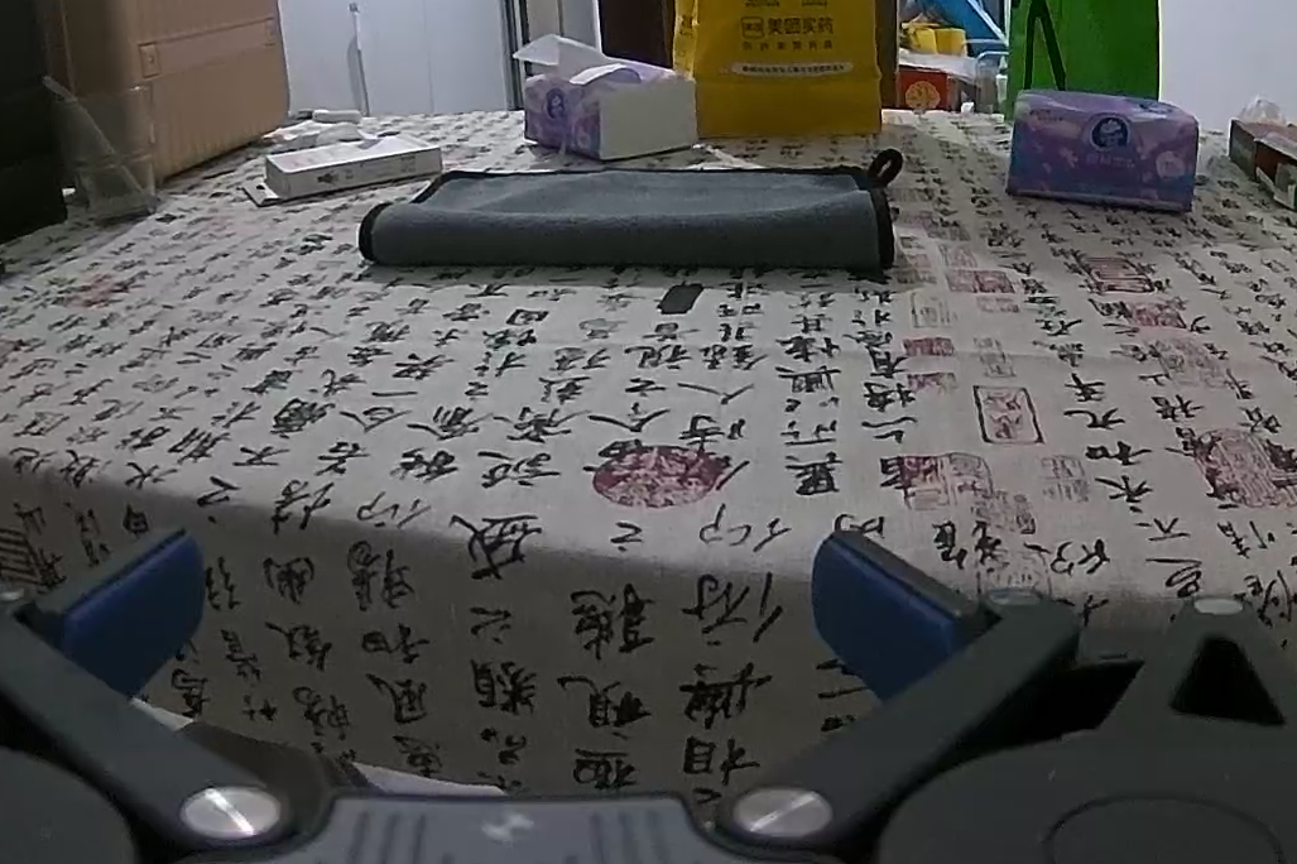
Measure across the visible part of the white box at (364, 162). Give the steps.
Actual size: about 13.9 cm
Edge pixels: (267, 178), (439, 150)
Apparent size = sqrt((439 - 267)^2 + (178 - 150)^2) = 174 px
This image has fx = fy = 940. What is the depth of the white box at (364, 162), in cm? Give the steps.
Depth = focal length * actual size / apparent size = 940 * 13.9 / 174 = 75.1 cm
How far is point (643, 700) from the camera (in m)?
0.257
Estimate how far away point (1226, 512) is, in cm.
22.4
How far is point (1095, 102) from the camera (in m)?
0.528
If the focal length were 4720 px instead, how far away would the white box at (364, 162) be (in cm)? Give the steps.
Depth = focal length * actual size / apparent size = 4720 * 13.9 / 174 = 377.1 cm
